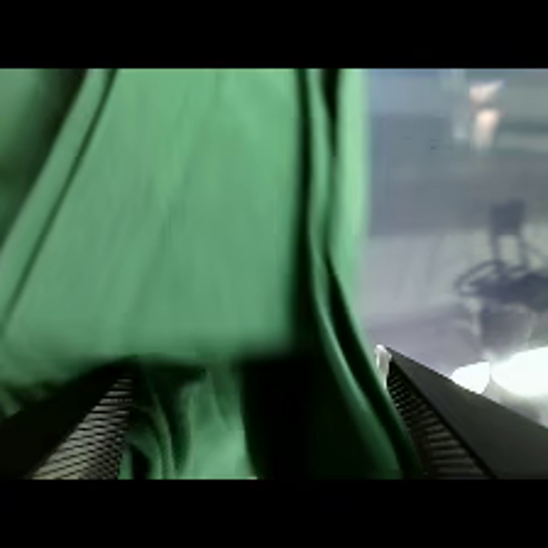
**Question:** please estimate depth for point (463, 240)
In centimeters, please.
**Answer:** 29.3 cm

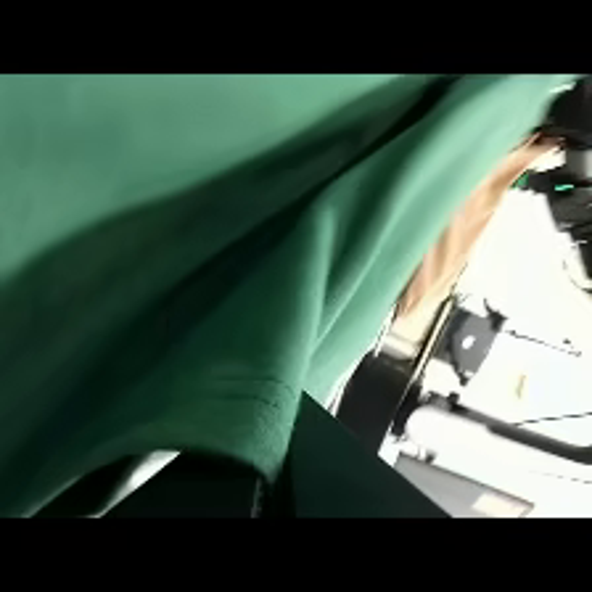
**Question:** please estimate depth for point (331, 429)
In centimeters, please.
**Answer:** 14.0 cm

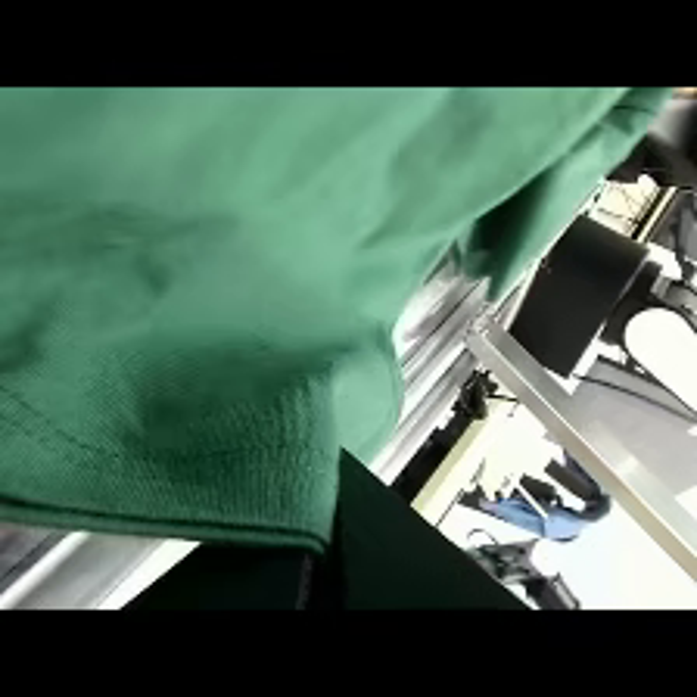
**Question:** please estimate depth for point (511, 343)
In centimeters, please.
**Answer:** 54.2 cm

